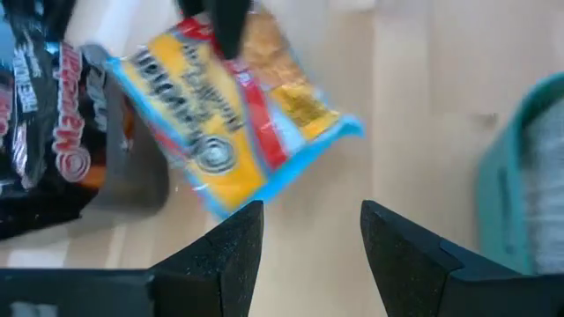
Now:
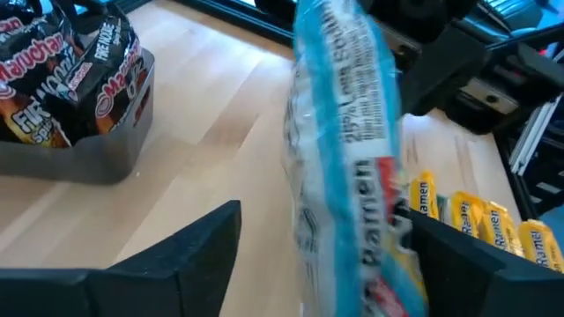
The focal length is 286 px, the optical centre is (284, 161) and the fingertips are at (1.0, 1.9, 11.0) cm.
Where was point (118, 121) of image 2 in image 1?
[106, 162]
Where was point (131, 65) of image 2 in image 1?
[76, 89]
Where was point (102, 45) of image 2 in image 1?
[24, 88]
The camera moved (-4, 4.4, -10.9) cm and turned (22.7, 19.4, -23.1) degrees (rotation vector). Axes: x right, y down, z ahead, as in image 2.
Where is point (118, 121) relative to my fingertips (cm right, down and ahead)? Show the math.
In image 1: (106, 162)
Lens distortion: small
Corrected for the turn = (106, 162) rotated by (-22.7, -19.4, 23.1) degrees = (-86, 174)
Shift in x = -86 - 118 = -204 px
Pixels from centre = -86 - 284 = -370 px
Depth = (focal length * move right - pixels from centre * move ahead) / shift = (286 * (-4) - (-370) * (-10.9)) / (-204) = (-1144 - 4033) / (-204) = -5177 / (-204) = 25.4 cm
Right of the camera = (x - centre x) * depth / focal length = (118 - 284) * 25.4 / 286 = -14.7 cm
Down from the camera = (y - centre y) * depth / focal length = (121 - 161) * 25.4 / 286 = -3.6 cm
From the fingertips = (right, down, depth) - fingertips = (-14.7, -3.6, 25.4) - (1.0, 1.9, 11.0) = (-15.7, -5.5, 14.4) cm
Is that point where the fingertips would close? no
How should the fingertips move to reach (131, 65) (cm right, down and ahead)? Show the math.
In image 1: (76, 89)
Lens distortion: small
Corrected for the turn = (76, 89) rotated by (-22.7, -19.4, 23.1) degrees = (-51, 79)
Shift in x = -51 - 131 = -182 px
Pixels from centre = -51 - 284 = -335 px
Depth = (focal length * move right - pixels from centre * move ahead) / shift = (286 * (-4) - (-335) * (-10.9)) / (-182) = (-1144 - 3651.5) / (-182) = -4795.5 / (-182) = 26.3 cm
Right of the camera = (x - centre x) * depth / focal length = (131 - 284) * 26.3 / 286 = -14.1 cm
Down from the camera = (y - centre y) * depth / focal length = (65 - 161) * 26.3 / 286 = -8.8 cm
From the fingertips = (right, down, depth) - fingertips = (-14.1, -8.8, 26.3) - (1.0, 1.9, 11.0) = (-15.1, -10.7, 15.3) cm
Is that point where the fingertips would close? no
